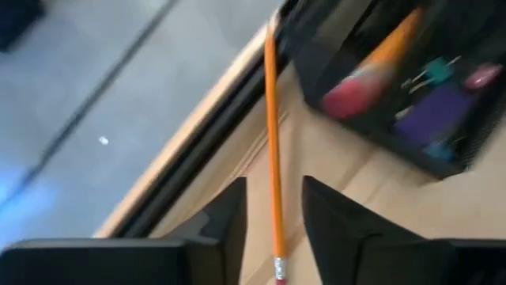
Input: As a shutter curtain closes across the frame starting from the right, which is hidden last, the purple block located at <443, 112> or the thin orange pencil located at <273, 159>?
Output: the thin orange pencil
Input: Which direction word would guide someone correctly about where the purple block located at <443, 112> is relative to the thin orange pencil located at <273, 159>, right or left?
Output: right
